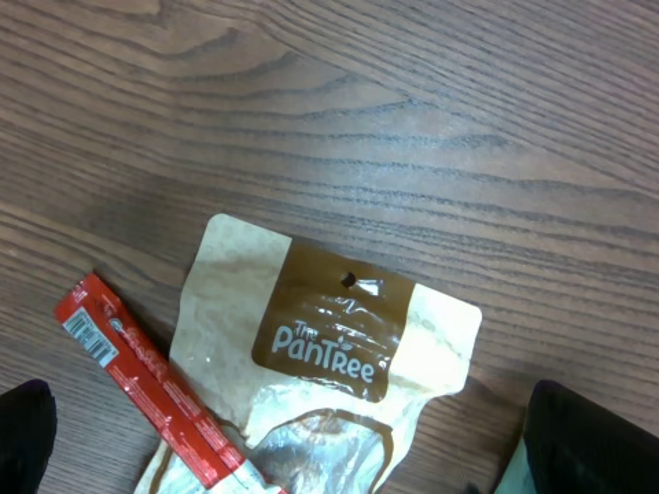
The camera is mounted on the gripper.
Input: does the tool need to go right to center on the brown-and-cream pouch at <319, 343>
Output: Yes.
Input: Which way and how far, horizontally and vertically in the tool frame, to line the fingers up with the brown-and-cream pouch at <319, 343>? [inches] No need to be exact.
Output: Right: 1 inch, down: 3 inches.
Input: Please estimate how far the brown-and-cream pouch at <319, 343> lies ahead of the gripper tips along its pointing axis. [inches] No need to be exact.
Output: Approximately 4 inches.
